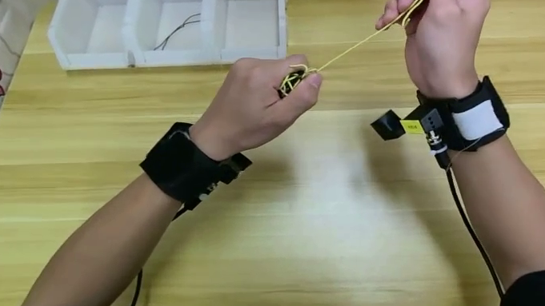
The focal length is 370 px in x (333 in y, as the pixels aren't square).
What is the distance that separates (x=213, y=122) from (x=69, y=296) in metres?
0.204

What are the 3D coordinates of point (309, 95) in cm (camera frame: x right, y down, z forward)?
(3.1, -5.2, 29.9)

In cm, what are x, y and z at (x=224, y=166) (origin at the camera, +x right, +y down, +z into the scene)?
(-4.3, 1.3, 34.6)

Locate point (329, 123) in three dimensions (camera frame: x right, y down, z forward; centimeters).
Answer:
(8.7, -5.0, 55.3)

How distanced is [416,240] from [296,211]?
16.4 cm

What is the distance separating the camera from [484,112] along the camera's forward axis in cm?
28.6

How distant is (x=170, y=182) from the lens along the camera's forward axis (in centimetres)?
32.9

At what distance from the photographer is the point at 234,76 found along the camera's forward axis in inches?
12.21

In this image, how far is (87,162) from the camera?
57.8cm

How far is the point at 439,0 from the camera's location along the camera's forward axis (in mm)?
260

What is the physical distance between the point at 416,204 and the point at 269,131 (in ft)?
0.955

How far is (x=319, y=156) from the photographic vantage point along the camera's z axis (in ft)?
1.774

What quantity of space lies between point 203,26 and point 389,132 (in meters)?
0.362

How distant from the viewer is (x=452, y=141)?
31.6 cm

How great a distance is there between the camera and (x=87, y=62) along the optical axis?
0.594m

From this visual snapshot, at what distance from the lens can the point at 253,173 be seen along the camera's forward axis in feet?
1.818

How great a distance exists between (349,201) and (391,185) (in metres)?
0.064
